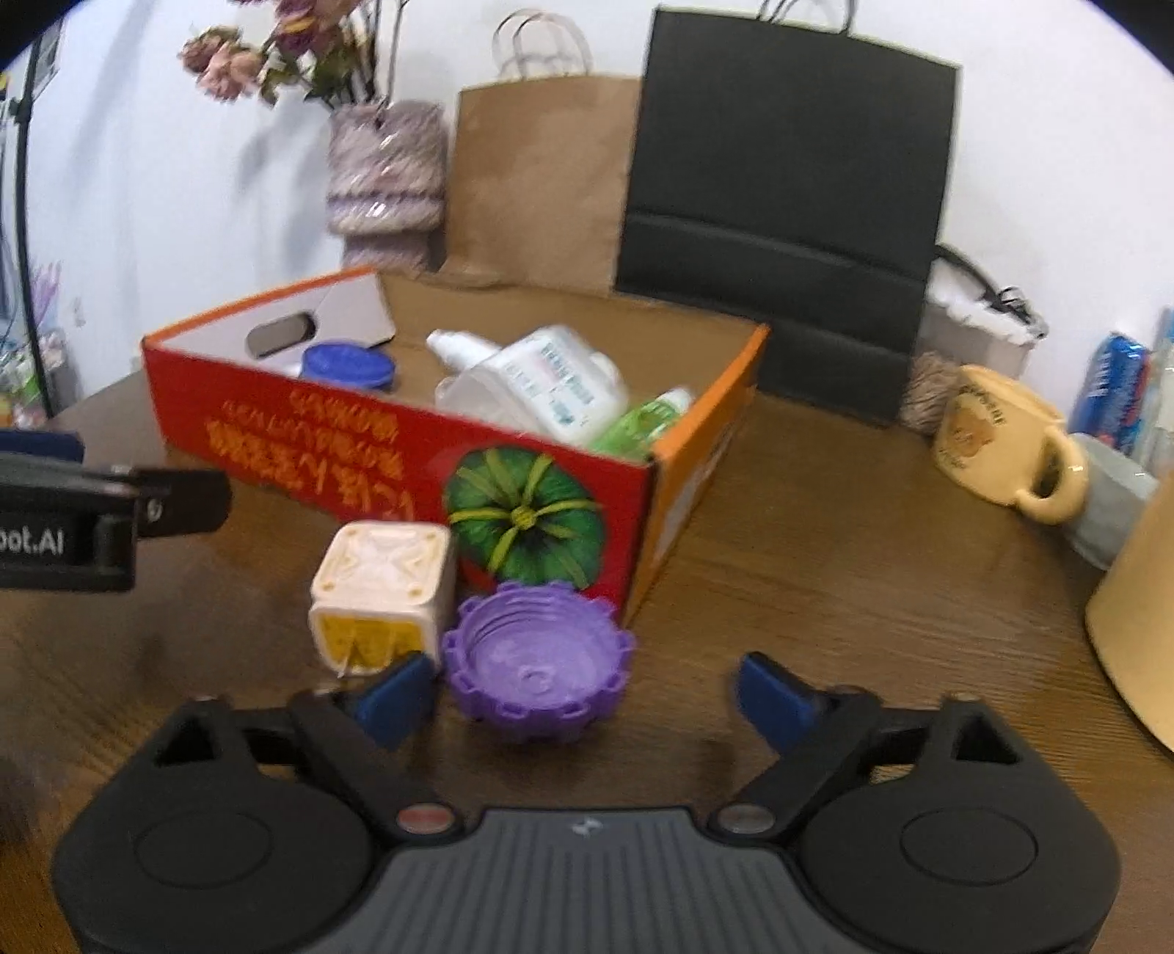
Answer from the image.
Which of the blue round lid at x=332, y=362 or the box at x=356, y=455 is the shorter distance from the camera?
box
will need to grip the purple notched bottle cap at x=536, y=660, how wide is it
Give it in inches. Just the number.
2.1
